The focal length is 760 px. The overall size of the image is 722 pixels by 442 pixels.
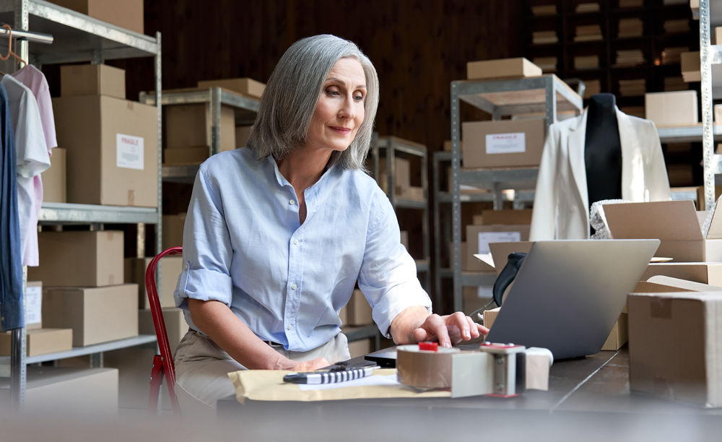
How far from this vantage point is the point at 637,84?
6469 mm

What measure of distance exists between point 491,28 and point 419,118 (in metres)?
1.05

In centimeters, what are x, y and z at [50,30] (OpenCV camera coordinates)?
(-142, -87, 346)

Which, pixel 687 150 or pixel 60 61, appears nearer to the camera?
pixel 60 61

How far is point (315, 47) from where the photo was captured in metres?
1.39

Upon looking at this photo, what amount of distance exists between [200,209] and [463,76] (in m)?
5.79

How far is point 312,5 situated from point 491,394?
6968mm

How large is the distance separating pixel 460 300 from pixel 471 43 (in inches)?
156

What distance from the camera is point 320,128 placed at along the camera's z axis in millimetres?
1404

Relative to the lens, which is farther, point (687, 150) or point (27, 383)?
point (687, 150)

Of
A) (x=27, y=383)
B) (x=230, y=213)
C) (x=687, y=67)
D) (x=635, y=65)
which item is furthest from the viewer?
(x=635, y=65)

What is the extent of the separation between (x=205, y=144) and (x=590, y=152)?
2.02 meters

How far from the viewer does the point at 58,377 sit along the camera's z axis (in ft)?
10.5

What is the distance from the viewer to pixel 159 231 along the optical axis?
3730mm

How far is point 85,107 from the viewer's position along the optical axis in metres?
3.34

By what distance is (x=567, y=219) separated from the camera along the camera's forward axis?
129 inches

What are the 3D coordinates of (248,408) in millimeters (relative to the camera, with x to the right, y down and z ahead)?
(-104, 174, 702)

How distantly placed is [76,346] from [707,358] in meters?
3.06

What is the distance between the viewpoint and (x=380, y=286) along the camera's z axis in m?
1.48

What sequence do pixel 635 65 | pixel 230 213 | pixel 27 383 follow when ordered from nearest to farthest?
pixel 230 213
pixel 27 383
pixel 635 65

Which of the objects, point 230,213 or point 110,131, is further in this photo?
point 110,131

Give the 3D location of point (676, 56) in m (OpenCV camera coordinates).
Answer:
(2.67, -1.39, 6.39)

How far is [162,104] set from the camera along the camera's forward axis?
4.19 metres
